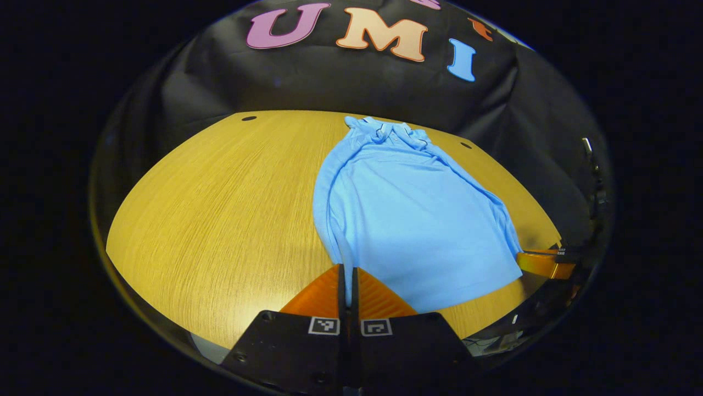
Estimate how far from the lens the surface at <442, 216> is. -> The distance from the camera to the surface at <442, 216> is 21.8 cm.
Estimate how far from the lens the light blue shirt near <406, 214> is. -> The distance from the camera to the light blue shirt near <406, 214> is 21.2 cm.
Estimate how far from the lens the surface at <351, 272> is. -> The distance from the camera to the surface at <351, 272> is 13.3 cm.
